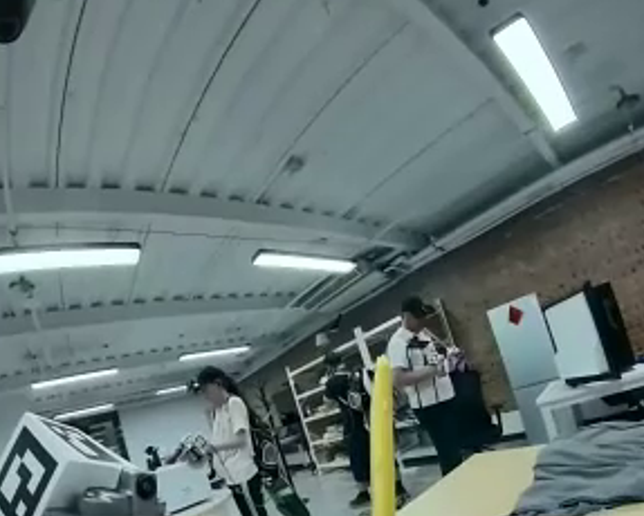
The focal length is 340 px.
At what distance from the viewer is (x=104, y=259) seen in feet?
8.16

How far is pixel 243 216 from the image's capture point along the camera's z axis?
307.8 centimetres

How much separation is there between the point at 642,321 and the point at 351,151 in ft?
10.46

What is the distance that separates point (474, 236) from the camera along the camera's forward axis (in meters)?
4.00

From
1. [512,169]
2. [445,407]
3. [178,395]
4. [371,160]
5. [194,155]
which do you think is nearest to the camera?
[445,407]

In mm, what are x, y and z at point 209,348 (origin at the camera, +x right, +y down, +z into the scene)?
(-1846, 1372, 5408)

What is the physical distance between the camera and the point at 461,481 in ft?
2.37

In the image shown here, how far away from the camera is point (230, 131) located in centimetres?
241.0

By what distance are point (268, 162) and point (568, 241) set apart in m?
3.06

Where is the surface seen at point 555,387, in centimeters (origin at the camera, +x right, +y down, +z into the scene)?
(142.2, 70.9, 165.7)

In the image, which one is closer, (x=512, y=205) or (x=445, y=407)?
(x=445, y=407)

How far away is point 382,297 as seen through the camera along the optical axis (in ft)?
17.28

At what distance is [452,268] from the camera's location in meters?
4.33

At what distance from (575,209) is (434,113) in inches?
77.15

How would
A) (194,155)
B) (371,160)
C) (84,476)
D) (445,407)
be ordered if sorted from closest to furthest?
(84,476), (445,407), (194,155), (371,160)

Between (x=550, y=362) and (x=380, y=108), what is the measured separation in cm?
259.1

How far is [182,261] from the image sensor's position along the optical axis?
3.70m

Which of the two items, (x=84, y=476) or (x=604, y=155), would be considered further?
(x=604, y=155)

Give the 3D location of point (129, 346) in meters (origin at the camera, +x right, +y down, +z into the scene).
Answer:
(-2.992, 1.162, 4.967)

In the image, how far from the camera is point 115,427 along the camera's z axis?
539.2cm

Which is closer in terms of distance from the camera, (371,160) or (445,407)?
(445,407)

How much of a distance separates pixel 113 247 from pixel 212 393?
50.28 inches

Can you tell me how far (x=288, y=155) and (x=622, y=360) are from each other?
2590 millimetres
